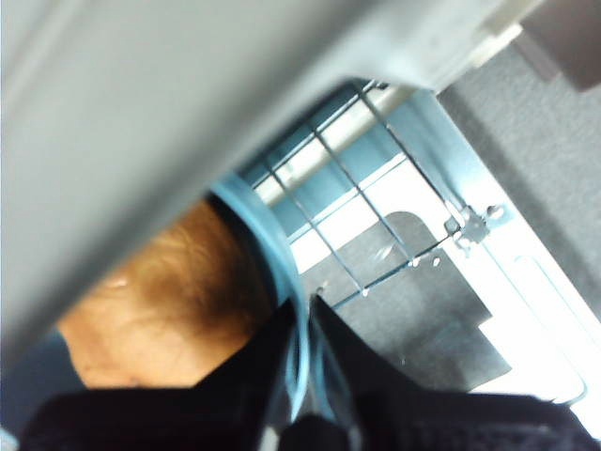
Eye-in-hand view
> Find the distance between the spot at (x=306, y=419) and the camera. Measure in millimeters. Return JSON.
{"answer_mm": 68}
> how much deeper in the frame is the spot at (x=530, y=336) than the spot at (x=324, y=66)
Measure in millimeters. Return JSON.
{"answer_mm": 117}
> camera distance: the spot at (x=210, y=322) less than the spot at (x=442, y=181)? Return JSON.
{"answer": true}
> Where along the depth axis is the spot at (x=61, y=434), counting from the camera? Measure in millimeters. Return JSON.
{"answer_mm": 53}
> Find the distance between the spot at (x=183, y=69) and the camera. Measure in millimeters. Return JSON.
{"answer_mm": 61}
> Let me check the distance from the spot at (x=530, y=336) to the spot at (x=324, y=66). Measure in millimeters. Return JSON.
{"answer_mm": 167}
